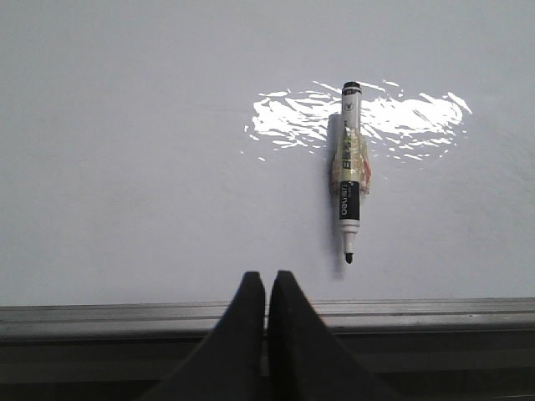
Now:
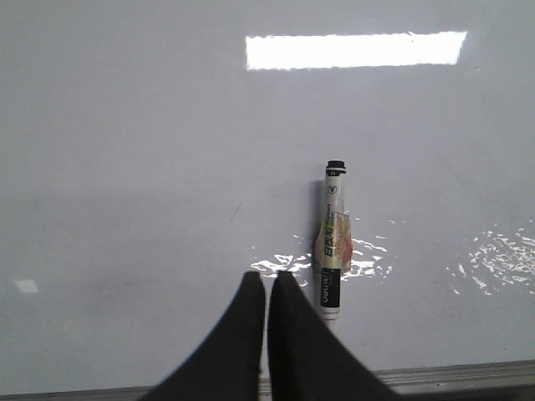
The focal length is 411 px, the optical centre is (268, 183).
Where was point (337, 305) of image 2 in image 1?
[357, 217]
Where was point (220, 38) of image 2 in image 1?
out of view
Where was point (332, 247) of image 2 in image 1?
[350, 160]
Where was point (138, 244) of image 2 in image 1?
[152, 161]
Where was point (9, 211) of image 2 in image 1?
[27, 125]
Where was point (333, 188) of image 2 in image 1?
[349, 105]
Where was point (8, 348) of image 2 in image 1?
[8, 256]
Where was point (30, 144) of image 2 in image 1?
[54, 68]
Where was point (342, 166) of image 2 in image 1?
[357, 86]
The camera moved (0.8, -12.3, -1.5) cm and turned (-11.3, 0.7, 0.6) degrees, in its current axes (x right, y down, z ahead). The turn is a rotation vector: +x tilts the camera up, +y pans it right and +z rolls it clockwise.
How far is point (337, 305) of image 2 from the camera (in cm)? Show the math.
Same point in image 1: (357, 217)
Lens distortion: small
Corrected for the turn = (357, 217) rotated by (11.3, -0.7, -0.6) degrees = (352, 135)
Disparity in y = 135 - 305 = -170 px
Pixels from centre = 135 - 183 = -48 px
Depth = (focal length · move down - pixels from centre · move ahead) / disparity = (411 · (-12.3) - (-48) · (-1.5)) / (-170) = (-5055.3 - 72) / (-170) = -5127.3 / (-170) = 30.2 cm
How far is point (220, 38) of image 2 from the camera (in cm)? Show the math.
Same point in image 1: out of view, so can't triangulate
Estimated depth ≈ 35.0 cm
